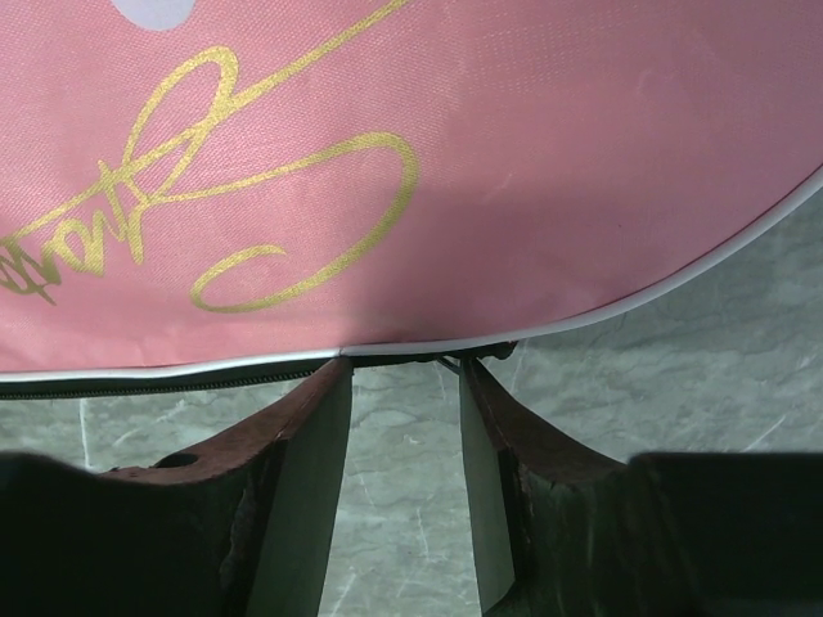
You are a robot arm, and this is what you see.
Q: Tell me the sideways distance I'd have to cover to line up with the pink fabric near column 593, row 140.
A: right by 3.9 cm
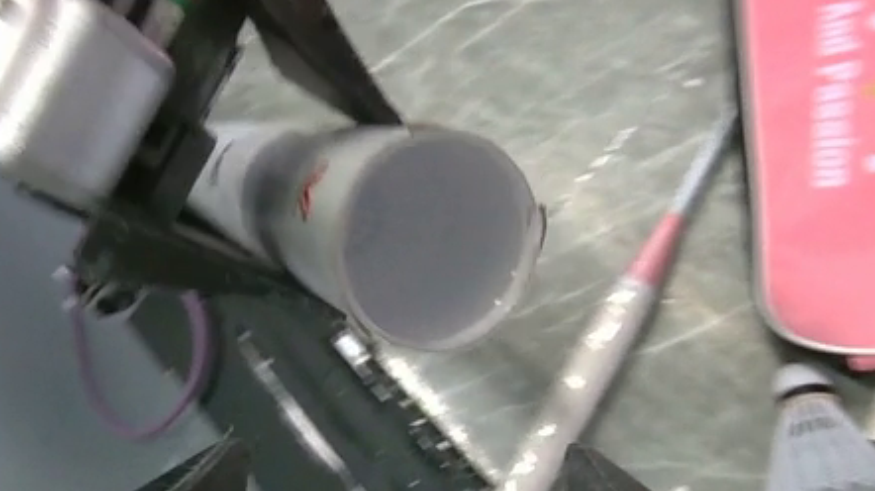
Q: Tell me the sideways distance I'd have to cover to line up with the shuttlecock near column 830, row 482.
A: right by 18.1 cm
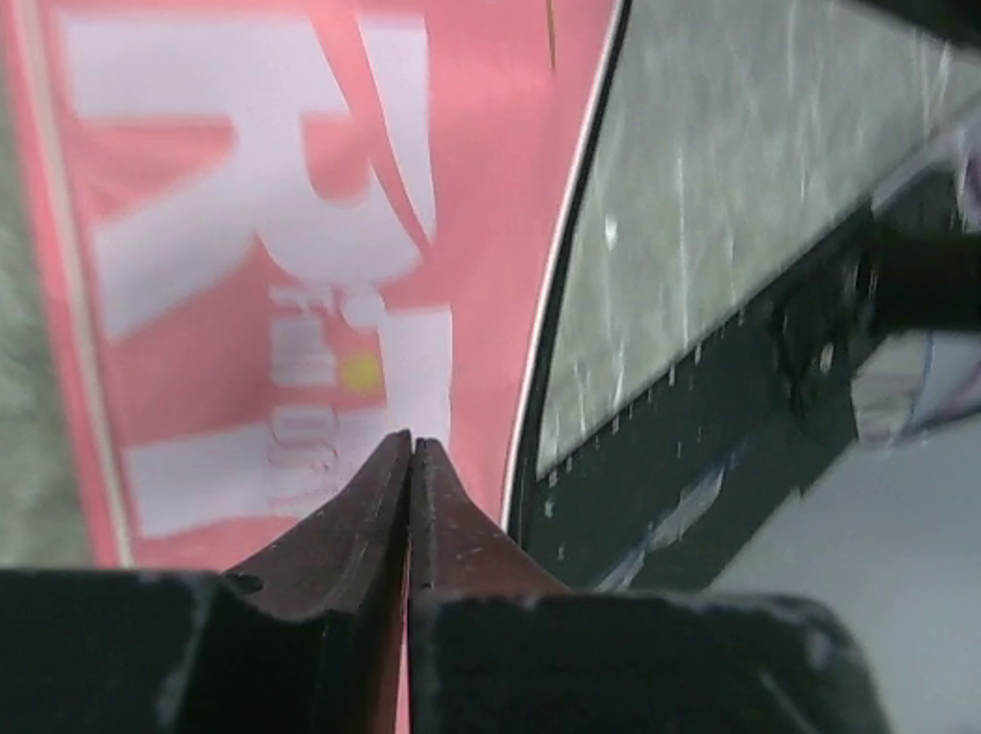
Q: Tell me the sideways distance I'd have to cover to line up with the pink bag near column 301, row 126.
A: left by 3.7 cm
